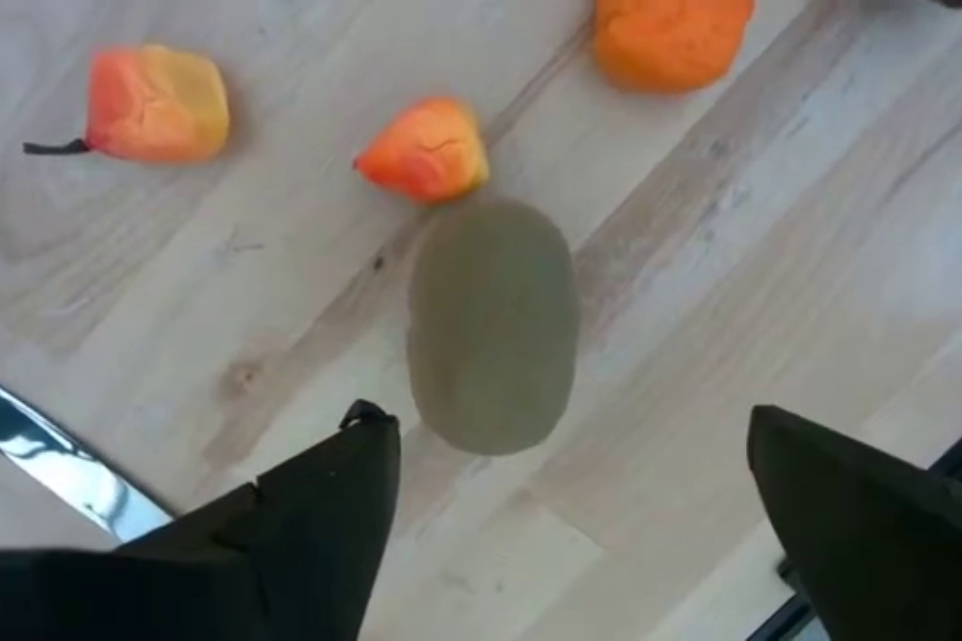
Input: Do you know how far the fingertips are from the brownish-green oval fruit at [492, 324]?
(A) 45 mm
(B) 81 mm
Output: A
